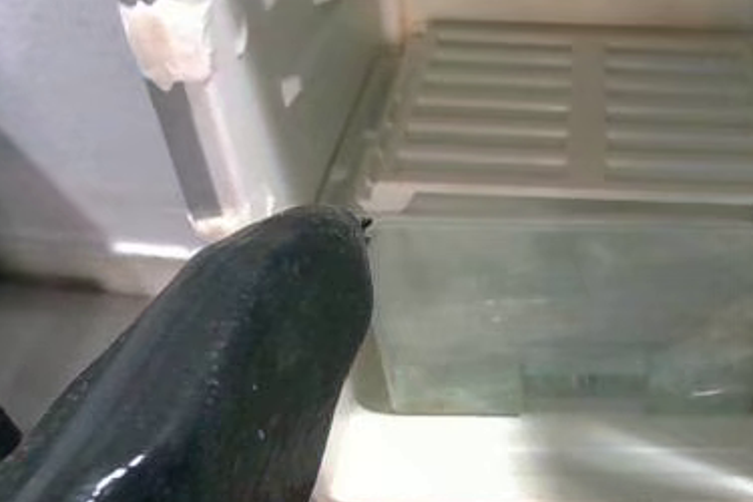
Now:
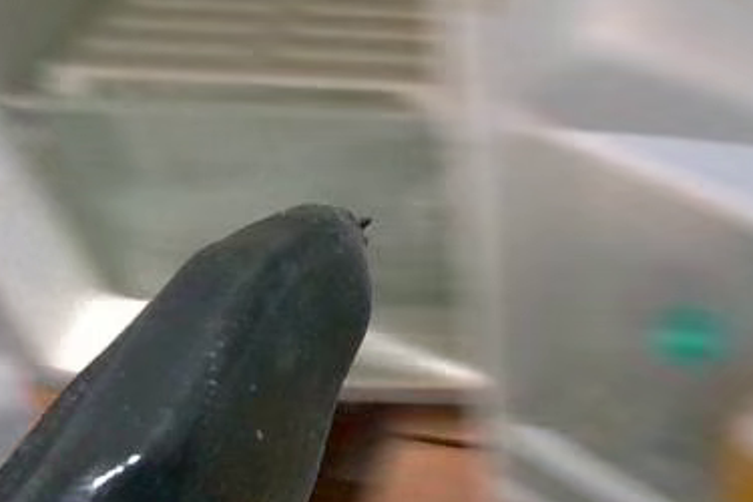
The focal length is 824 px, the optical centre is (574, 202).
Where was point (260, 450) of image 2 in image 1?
on the gripper
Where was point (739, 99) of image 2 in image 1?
out of view
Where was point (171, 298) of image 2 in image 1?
on the gripper
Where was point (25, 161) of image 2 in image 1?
hidden
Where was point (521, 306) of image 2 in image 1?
out of view
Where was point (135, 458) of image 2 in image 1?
on the gripper
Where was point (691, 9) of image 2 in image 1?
out of view
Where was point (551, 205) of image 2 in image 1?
out of view
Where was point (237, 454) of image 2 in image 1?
on the gripper
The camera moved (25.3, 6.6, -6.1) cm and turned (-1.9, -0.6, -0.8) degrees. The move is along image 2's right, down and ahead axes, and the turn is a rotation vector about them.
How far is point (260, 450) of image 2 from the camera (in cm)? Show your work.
Same point in image 1: it moves with the camera, so can't triangulate
Depth by eye: about 7.1 cm
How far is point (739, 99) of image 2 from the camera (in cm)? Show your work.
Same point in image 1: out of view, so can't triangulate
Depth by eye: about 37.1 cm
